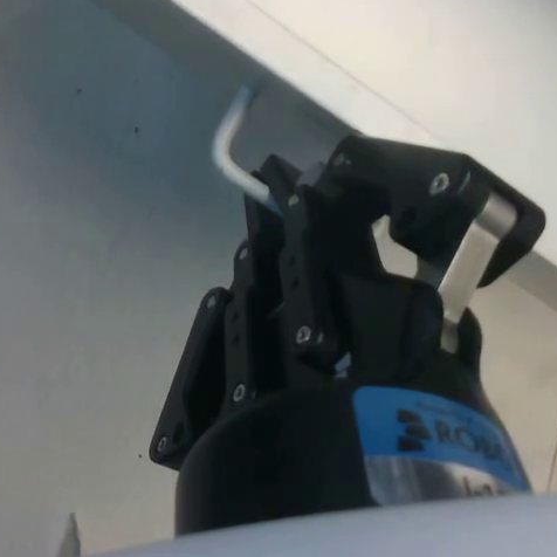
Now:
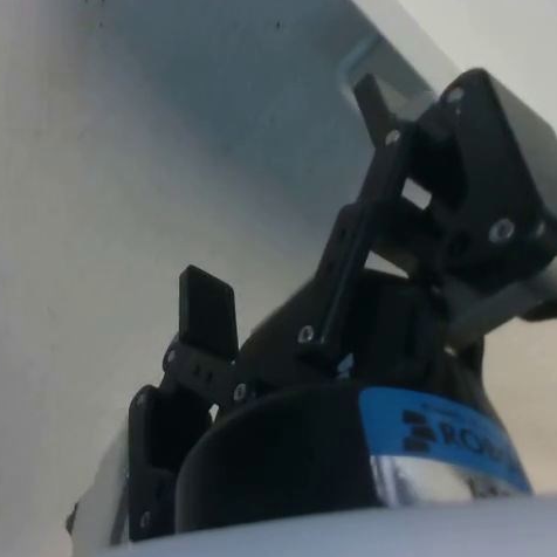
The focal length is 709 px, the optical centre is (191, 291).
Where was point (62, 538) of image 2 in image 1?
out of view
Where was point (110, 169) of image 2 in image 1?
[6, 287]
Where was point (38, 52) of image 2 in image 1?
out of view
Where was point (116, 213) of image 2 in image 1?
[20, 327]
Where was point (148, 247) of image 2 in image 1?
[56, 352]
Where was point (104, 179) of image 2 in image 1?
[2, 298]
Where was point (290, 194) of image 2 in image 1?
[182, 279]
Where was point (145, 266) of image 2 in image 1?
[58, 370]
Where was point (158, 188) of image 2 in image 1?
[55, 297]
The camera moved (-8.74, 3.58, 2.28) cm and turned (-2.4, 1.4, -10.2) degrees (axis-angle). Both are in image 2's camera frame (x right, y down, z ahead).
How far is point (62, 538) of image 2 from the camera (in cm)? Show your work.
In image 1: out of view, so can't triangulate
Depth ≈ 56.3 cm
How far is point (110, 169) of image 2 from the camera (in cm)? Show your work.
In image 1: (6, 287)
Lens distortion: small
With the camera's turn undone = (6, 287) rotated by (2.4, -1.4, 10.2) degrees = (-7, 223)
Parallax in x = -7 − 110 = -117 px
Pixels from centre = -7 − 191 = -198 px
Depth = (focal length × move right − pixels from centre × move ahead) / parallax = (709 × (-8.74) − (-198) × 2.28) / (-117) = (-6196.66 − (-451.44)) / (-117) = -5745.22 / (-117) = 49.1 cm
